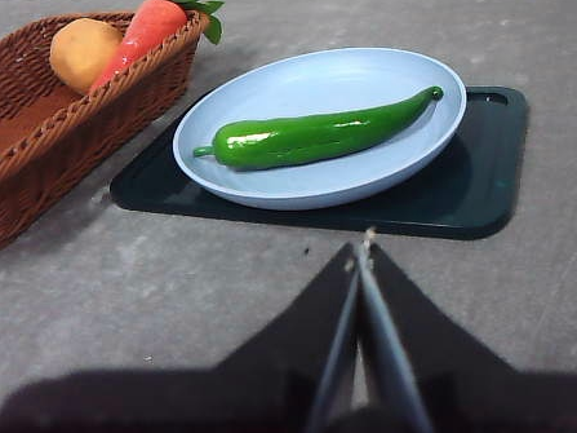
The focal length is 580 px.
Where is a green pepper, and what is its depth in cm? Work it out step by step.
Location: (256, 144)
Opposite edges: (195, 156), (416, 116)
Apparent span = √((416 − 195)² + (156 − 116)²) = 225 px
Actual span ≈ 15.0 cm
Distance = focal length × actual span / apparent span = 580 × 15.0 / 225 = 38.7 cm
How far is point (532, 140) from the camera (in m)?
0.383
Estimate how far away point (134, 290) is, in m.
0.318
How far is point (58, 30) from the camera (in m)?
0.536
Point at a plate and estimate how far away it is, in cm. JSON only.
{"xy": [342, 79], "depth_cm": 46.7}
